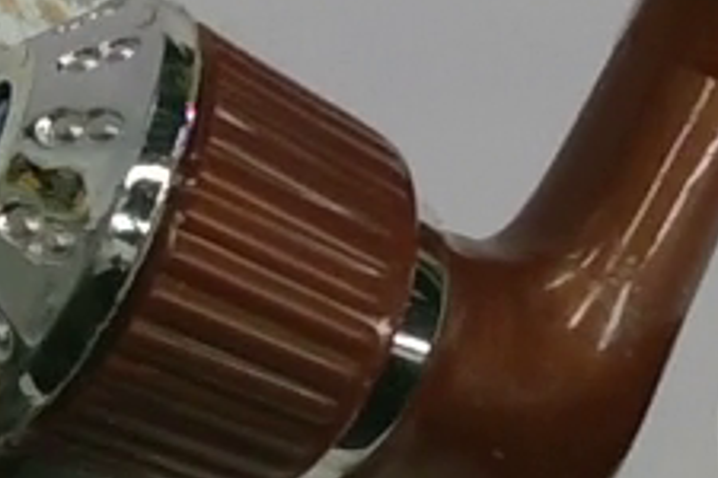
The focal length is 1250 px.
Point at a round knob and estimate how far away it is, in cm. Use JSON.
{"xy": [157, 262], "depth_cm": 8.9}
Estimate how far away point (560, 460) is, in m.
0.113
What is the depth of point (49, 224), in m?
0.092
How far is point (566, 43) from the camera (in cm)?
72.7
